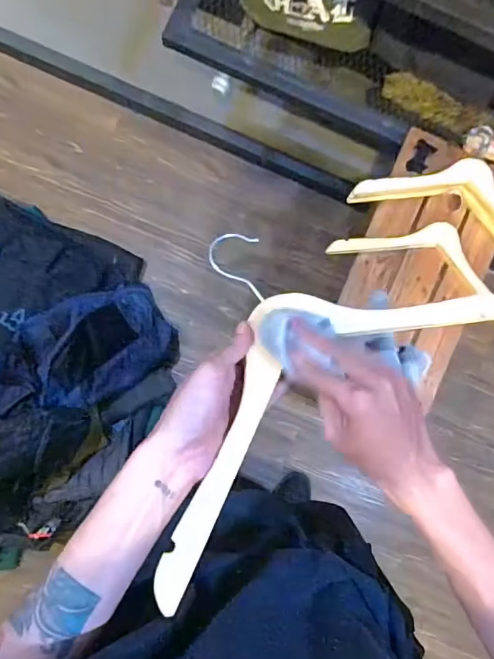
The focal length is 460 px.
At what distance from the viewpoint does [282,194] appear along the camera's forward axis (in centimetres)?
164.9

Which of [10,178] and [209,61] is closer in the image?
[209,61]

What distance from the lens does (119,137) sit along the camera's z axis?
158.7 centimetres

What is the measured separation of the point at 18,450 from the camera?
120.3cm

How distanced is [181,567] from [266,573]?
10.4 centimetres

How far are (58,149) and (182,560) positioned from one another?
1.595 meters

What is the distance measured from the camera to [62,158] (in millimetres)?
1641

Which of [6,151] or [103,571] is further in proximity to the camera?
[6,151]

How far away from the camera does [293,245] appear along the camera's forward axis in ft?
5.388

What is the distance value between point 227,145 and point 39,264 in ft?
2.329

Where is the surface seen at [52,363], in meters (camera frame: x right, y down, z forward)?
(-0.517, 0.107, 1.252)

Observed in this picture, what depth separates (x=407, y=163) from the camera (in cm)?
107.8

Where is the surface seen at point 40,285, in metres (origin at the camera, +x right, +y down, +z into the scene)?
(-0.596, -0.104, 1.406)

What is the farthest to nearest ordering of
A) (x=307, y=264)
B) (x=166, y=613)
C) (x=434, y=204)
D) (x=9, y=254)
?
(x=307, y=264) → (x=9, y=254) → (x=434, y=204) → (x=166, y=613)

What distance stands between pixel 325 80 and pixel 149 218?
0.684 m

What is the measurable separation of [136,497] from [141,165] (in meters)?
1.449

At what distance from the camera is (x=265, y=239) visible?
166.5cm

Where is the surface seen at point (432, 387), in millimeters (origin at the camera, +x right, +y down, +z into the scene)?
(405, 136, 988)

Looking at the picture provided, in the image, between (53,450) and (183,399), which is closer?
(183,399)

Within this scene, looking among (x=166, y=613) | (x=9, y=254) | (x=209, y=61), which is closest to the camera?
(x=166, y=613)

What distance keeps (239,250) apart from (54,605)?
1.450 m

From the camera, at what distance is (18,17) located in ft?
6.076

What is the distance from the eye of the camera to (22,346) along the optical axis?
47.69 inches
